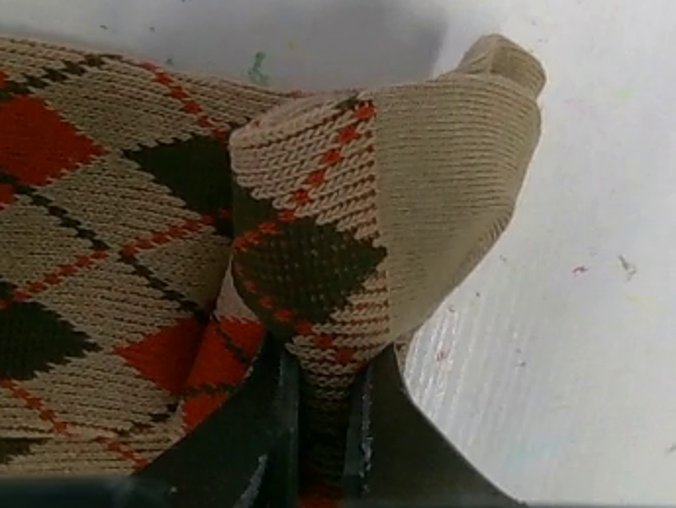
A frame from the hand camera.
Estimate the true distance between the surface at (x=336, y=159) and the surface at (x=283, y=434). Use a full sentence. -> The surface at (x=283, y=434) lies at a distance from the surface at (x=336, y=159) of about 1.6 in.
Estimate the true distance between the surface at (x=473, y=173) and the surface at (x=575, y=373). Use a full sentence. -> The surface at (x=575, y=373) lies at a distance from the surface at (x=473, y=173) of about 3.9 in.
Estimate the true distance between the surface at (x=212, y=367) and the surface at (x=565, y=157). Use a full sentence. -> The surface at (x=565, y=157) lies at a distance from the surface at (x=212, y=367) of about 4.0 in.
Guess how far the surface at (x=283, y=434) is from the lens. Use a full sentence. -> The distance between the camera and the surface at (x=283, y=434) comes out to 3.7 in.
